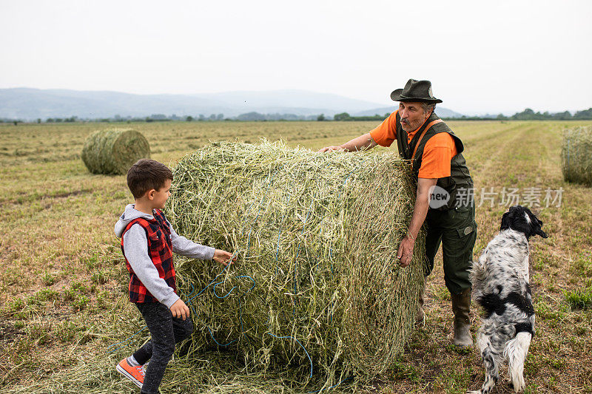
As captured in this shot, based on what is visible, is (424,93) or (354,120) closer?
(424,93)

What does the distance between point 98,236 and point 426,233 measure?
18.3 ft

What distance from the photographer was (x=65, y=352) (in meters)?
3.80

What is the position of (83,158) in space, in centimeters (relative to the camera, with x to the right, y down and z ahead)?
(-779, -141, 1380)

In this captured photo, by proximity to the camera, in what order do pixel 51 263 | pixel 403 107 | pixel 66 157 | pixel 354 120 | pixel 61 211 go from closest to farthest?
pixel 403 107 → pixel 51 263 → pixel 61 211 → pixel 66 157 → pixel 354 120

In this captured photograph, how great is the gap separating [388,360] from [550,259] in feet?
13.0

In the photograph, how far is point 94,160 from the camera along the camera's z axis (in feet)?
44.3

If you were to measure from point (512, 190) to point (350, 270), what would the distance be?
9558mm

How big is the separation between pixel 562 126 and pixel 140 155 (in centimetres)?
4762

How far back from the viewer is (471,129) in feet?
142

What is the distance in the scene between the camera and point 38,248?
6410 mm

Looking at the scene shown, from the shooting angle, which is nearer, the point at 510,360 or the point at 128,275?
the point at 510,360

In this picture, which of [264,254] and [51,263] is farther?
[51,263]

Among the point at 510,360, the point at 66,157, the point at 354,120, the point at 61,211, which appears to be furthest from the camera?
the point at 354,120

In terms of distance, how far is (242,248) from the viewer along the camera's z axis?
126 inches

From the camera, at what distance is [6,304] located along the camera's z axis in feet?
15.3

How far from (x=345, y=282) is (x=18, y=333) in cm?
375

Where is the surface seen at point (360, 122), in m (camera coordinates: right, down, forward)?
(11.11, -12.83, 64.50)

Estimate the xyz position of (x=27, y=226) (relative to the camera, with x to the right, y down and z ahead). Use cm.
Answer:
(-540, 59, 755)

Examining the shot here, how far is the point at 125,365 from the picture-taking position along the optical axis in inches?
123

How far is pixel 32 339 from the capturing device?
4016 mm

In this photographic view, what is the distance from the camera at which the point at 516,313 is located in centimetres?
325

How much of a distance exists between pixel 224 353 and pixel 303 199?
178 cm
